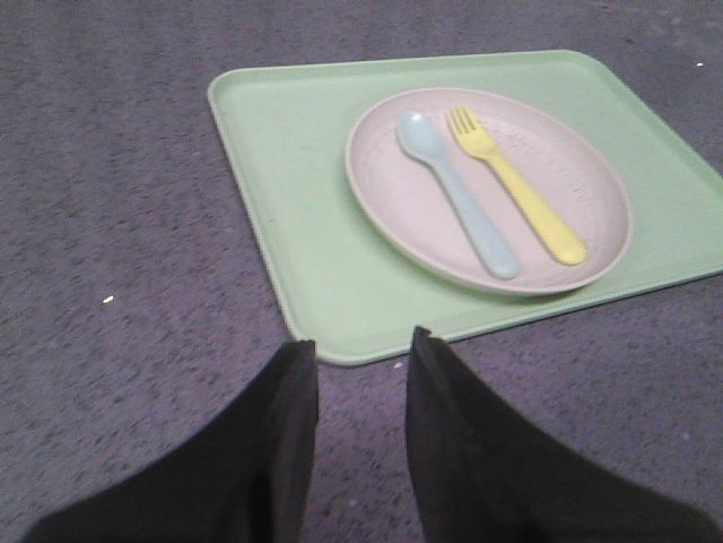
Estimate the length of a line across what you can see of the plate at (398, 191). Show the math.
Actual size ~ 19.5 cm
Opposite edges: (352, 131), (624, 252)
Size in pixels = sqrt((624 - 352)**2 + (252 - 131)**2) = 298 px
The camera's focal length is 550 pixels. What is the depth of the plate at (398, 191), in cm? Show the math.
Depth = focal length * actual size / size in pixels = 550 * 19.5 / 298 = 36.0 cm
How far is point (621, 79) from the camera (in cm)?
55.1
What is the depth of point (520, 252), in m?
0.37
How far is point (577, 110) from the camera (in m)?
0.50
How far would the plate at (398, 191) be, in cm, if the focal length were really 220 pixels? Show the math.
Depth = focal length * actual size / size in pixels = 220 * 19.5 / 298 = 14.4 cm
